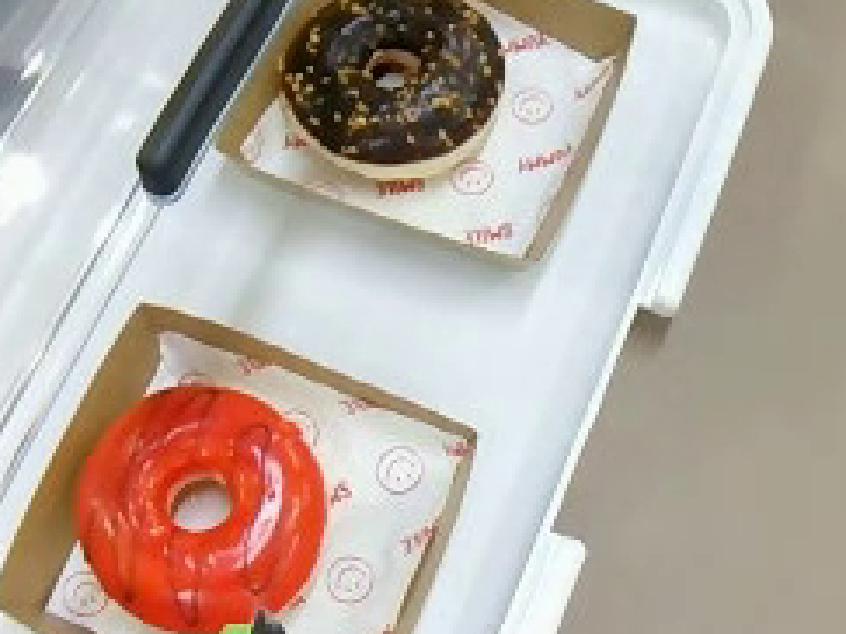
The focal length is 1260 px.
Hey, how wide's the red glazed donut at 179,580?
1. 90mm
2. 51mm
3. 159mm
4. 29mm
1

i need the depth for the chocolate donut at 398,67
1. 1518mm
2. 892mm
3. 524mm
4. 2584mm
3

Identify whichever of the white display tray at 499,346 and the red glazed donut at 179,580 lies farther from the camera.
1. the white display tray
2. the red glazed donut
1

